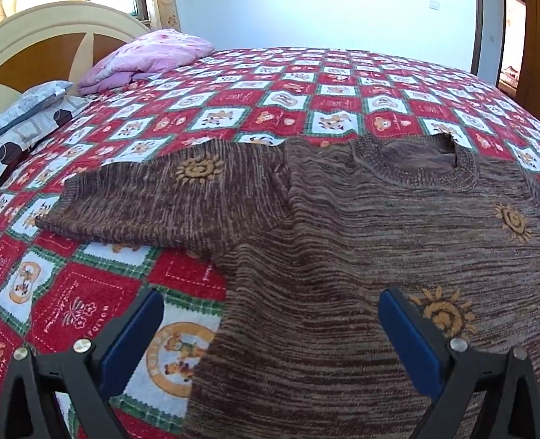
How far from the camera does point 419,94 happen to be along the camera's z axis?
45.9 cm

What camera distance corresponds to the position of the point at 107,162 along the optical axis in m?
0.320

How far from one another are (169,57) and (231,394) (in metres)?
1.088

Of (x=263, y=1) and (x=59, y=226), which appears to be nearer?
(x=59, y=226)

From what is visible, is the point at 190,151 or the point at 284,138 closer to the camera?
the point at 190,151

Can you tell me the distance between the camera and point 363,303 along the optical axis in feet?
0.490

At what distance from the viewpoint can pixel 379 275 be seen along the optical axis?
16.2 cm

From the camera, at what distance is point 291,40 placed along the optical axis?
5.548 feet

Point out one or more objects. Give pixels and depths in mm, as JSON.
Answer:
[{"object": "wide bed", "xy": [317, 97], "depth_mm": 457}]

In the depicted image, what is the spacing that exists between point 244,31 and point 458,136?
202.2cm

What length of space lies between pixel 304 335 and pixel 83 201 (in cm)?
27.7

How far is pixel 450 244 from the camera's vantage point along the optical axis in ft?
0.555

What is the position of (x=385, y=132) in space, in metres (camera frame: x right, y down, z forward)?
(0.168, -0.126, 0.332)

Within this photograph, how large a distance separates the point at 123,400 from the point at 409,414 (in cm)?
16.6

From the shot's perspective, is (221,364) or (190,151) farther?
(190,151)

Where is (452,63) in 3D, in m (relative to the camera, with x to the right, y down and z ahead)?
(1.564, -1.321, 1.476)

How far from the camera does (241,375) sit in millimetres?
123

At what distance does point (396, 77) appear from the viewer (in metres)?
0.583
